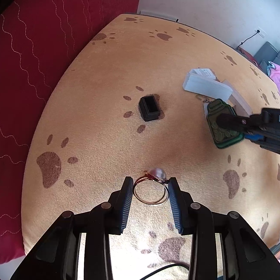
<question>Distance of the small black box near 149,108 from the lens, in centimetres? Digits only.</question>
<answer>15.5</answer>
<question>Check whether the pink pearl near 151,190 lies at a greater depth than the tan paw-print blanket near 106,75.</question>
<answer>No.</answer>
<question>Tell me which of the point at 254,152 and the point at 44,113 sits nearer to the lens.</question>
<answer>point at 44,113</answer>
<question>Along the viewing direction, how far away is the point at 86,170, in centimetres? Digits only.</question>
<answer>14.3</answer>
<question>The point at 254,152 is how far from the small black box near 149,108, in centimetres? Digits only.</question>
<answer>22.3</answer>
